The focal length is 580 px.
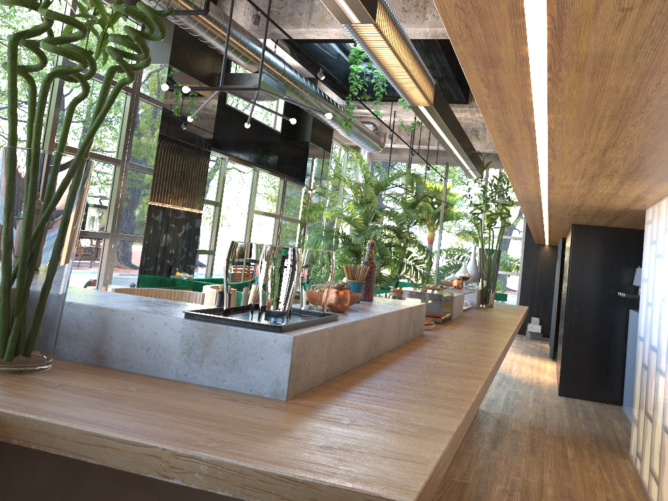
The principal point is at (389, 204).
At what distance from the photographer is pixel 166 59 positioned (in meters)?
6.48

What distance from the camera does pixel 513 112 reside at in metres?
2.29

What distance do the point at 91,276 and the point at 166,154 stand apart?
1.53 m

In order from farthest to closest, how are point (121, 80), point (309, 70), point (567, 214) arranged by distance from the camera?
point (309, 70) → point (567, 214) → point (121, 80)

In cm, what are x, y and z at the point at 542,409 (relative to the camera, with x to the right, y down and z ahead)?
(160, 213, 602)

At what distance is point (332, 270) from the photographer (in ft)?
5.62

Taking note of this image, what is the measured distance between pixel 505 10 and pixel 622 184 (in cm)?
265

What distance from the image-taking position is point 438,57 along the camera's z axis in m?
7.56

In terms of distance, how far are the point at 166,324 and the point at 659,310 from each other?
348 cm

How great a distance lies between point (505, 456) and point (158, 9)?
16.4ft

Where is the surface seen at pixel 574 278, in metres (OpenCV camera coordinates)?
(2.20, 0.88, 6.87)

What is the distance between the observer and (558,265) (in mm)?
9787

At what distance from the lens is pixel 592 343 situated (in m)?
6.73

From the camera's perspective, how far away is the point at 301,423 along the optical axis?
1199 millimetres

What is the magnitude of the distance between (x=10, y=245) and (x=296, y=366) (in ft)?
2.32

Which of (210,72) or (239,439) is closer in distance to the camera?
(239,439)

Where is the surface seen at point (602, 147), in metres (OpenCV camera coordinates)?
(1.01, -0.27, 2.74)

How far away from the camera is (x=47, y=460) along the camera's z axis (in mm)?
1514

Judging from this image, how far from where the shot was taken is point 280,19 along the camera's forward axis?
699cm

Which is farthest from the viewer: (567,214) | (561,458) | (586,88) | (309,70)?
(309,70)

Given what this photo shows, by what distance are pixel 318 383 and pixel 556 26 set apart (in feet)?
3.64

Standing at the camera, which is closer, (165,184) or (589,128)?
(589,128)

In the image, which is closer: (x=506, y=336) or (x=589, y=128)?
(x=589, y=128)
